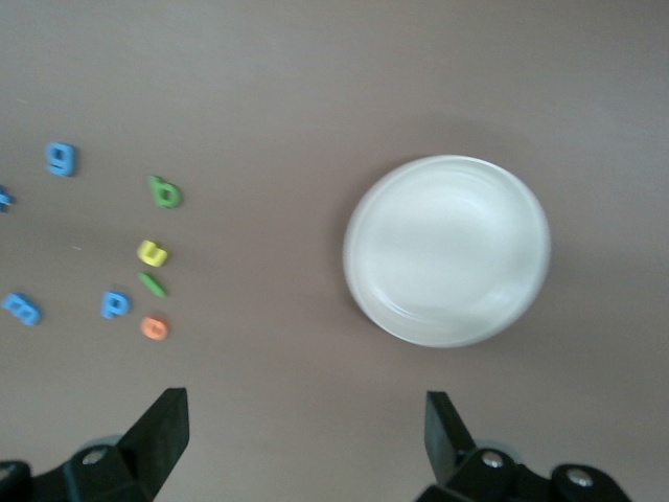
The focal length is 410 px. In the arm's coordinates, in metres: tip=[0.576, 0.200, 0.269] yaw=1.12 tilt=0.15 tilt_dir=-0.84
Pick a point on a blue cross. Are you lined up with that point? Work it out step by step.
Blue cross: at (5, 199)
Spot straight below the gripper: (338, 244)
Offset right in the image ≈ -0.354 m
Offset up in the image ≈ 0.053 m
Image right, in the arm's axes = (cos(yaw), sin(yaw)) = (cos(1.12), sin(1.12)) = (0.436, 0.900)
Image up, in the arm's axes = (-sin(yaw), cos(yaw)) = (-0.900, 0.436)
Move = offset right · image right + offset up · image up = -0.354 · (0.436, 0.900) + 0.053 · (-0.900, 0.436) = (-0.202, -0.295) m
New position = tip + move = (0.576, 0.200) + (-0.202, -0.295) = (0.374, -0.095) m
Distance to move = √((-0.202)² + (-0.295)²) = 0.358 m
Lined up (within 0.02 m)? 0.358 ≥ 0.02, so no
